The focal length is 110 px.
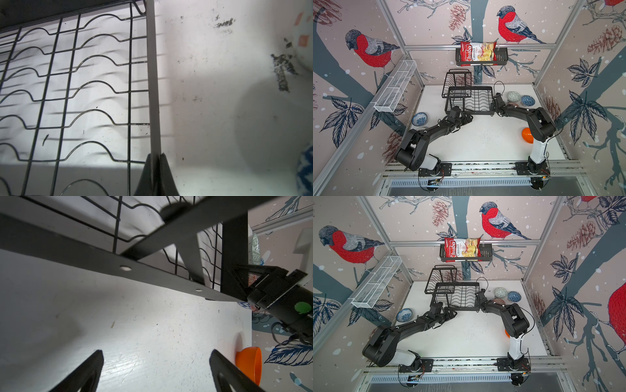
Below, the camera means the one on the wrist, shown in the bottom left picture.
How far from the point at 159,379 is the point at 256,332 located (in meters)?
0.665

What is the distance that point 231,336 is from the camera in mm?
370

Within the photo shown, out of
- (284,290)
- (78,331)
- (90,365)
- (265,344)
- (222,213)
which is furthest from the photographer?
(265,344)

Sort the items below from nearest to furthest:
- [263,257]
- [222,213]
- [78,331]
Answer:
[222,213] < [78,331] < [263,257]

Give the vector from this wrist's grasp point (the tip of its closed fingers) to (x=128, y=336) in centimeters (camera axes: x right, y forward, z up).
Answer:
(-3.5, 4.7, -0.4)

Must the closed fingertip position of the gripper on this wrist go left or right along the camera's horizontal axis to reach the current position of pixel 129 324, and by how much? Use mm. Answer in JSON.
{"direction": "left", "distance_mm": 33}

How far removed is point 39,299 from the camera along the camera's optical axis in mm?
92

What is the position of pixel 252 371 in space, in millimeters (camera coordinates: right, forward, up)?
(286, 327, -222)

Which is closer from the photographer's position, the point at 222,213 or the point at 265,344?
the point at 222,213

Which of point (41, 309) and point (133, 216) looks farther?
point (133, 216)

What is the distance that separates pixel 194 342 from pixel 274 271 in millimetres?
183

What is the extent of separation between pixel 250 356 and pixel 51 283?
502 millimetres

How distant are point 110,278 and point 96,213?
66mm

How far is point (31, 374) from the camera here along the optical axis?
3.51 inches

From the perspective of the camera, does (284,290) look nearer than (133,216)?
No

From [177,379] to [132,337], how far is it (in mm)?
124

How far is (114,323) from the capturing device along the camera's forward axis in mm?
131

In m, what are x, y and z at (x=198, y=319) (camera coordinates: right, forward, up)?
(0.095, 0.245, -0.057)

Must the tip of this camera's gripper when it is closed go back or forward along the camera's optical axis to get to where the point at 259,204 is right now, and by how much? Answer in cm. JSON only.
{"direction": "back", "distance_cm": 4.7}

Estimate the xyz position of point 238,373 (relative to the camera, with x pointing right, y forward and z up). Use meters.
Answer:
(0.049, 0.066, -0.046)

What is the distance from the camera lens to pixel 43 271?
3.70 inches

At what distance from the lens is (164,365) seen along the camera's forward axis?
0.179 meters

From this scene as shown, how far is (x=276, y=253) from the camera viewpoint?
21.64 inches

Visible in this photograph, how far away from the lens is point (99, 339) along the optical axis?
120 millimetres

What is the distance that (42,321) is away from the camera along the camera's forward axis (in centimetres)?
9.3

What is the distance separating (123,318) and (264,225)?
836mm

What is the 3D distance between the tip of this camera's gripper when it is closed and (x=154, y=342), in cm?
7.6
